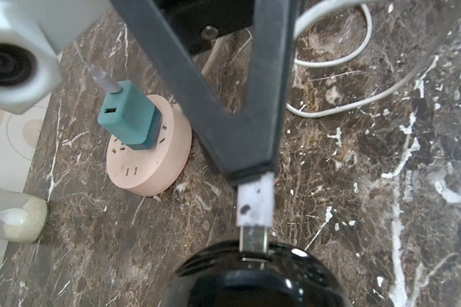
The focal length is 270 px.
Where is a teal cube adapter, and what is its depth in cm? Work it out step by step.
Location: (129, 115)
Opposite edges: (115, 136), (149, 99)
Size in the image = √((149 - 115)² + (136 - 99)²) = 50 px
Real size ≈ 4.4 cm
Distance = focal length · real size / size in the image = 270 · 4.4 / 50 = 23.8 cm
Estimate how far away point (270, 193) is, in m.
0.07
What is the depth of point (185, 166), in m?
0.28
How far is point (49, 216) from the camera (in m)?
0.39
